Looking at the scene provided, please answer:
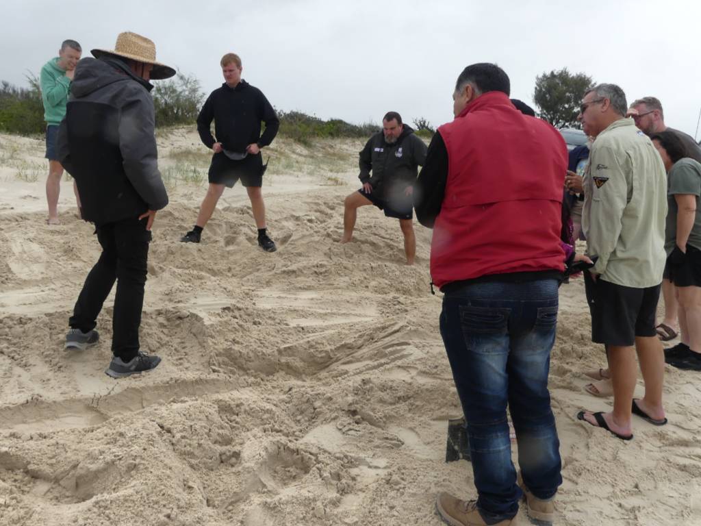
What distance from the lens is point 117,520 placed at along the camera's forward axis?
2326 millimetres

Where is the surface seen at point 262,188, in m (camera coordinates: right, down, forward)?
(-1.49, -1.27, 9.63)

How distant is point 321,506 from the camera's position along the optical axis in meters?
2.54

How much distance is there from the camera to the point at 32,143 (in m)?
12.1

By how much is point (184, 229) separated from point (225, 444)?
3.94 meters

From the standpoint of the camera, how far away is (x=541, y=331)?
231 cm

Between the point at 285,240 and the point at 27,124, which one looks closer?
the point at 285,240

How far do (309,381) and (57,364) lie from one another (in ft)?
5.30

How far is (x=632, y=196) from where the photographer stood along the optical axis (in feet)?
9.57

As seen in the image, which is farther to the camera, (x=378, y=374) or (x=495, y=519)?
(x=378, y=374)

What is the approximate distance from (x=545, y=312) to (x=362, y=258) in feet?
14.0

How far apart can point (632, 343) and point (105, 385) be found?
3.05m

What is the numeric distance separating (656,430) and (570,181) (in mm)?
1523

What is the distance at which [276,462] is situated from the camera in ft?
9.57

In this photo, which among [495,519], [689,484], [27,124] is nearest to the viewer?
[495,519]

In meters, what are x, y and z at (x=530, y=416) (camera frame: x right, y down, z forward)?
(0.76, 0.64, 2.40)

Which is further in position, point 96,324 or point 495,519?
point 96,324

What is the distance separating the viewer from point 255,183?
6148 mm

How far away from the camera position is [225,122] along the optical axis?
609 centimetres

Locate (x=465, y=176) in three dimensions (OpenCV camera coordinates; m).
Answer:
(0.45, -0.34, 2.22)

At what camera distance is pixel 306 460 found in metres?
2.90

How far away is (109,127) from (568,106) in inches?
1244

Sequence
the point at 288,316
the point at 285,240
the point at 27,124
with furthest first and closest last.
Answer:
the point at 27,124 > the point at 285,240 > the point at 288,316
